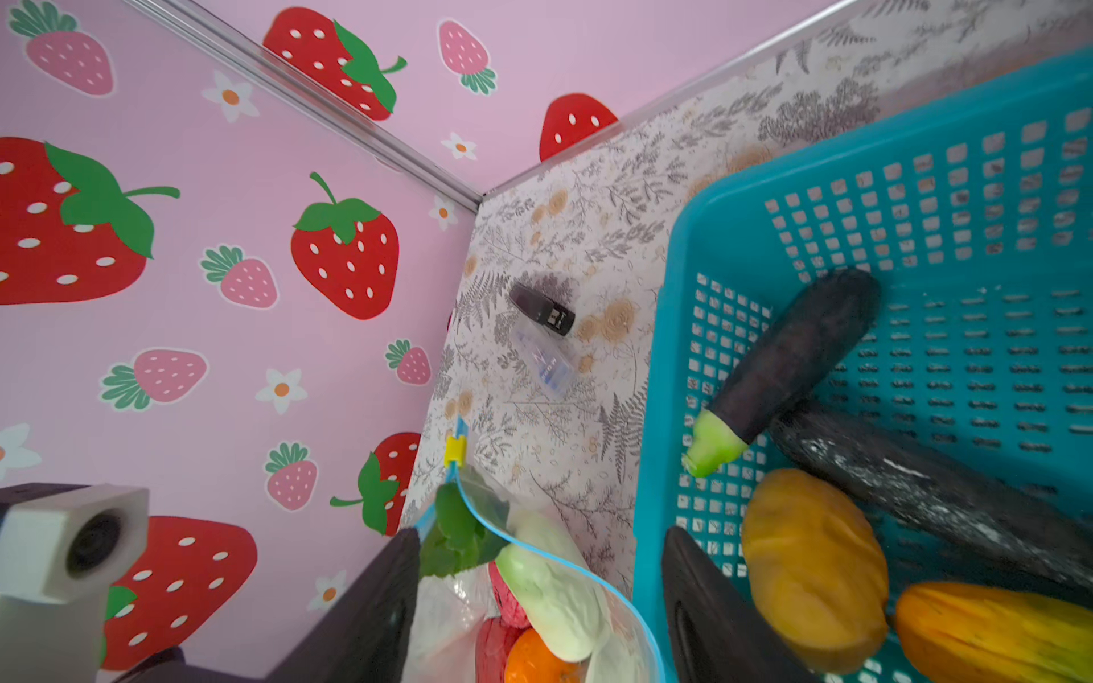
Kindly provide the distance between the eggplant at pixel (829, 316) and the teal basket at pixel (946, 200). (Unit: cm) Answer in a sentence.
=> In the real scene, the eggplant at pixel (829, 316) and the teal basket at pixel (946, 200) are separated by 7.0 cm, point to point.
how long the eggplant at pixel (829, 316) is? (Unit: cm) Answer in a sentence.
=> The longest measurement of the eggplant at pixel (829, 316) is around 15.6 cm.
Find the depth of the eggplant at pixel (829, 316). (Unit: cm) Answer in a sentence.
=> Measured from the camera, the eggplant at pixel (829, 316) is 22.2 cm away.
